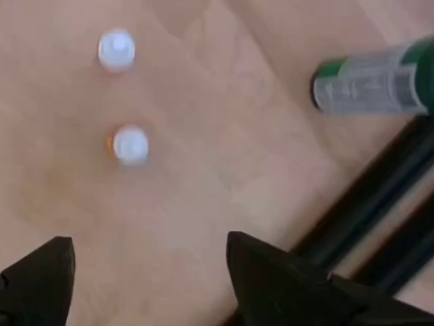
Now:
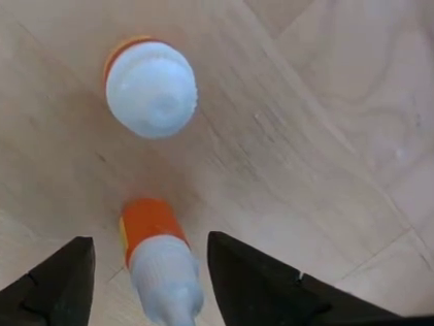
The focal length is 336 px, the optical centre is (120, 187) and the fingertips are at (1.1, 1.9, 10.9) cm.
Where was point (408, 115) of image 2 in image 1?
[256, 77]
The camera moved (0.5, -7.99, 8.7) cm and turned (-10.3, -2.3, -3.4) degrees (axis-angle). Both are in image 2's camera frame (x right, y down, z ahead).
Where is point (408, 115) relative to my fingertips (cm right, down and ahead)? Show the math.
In image 1: (256, 77)
Lens distortion: small
Corrected for the turn = (256, 77) rotated by (10.3, 2.3, 3.4) degrees = (292, 12)
Parallax in x = 292 - 408 = -116 px
Pixels from centre = 292 - 120 = 172 px
Depth = (focal length * move right - pixels from centre * move ahead) / parallax = (336 * 0.5 - 172 * 8.7) / (-116) = (168 - 1496.4) / (-116) = -1328.4 / (-116) = 11.5 cm
Right of the camera = (x - centre x) * depth / focal length = (408 - 120) * 11.5 / 336 = 9.9 cm
Down from the camera = (y - centre y) * depth / focal length = (115 - 187) * 11.5 / 336 = -2.5 cm
From the fingertips = (right, down, depth) - fingertips = (9.9, -2.5, 11.5) - (1.1, 1.9, 10.9) = (8.8, -4.4, 0.6) cm
Would closing now pinch that exact spot? no
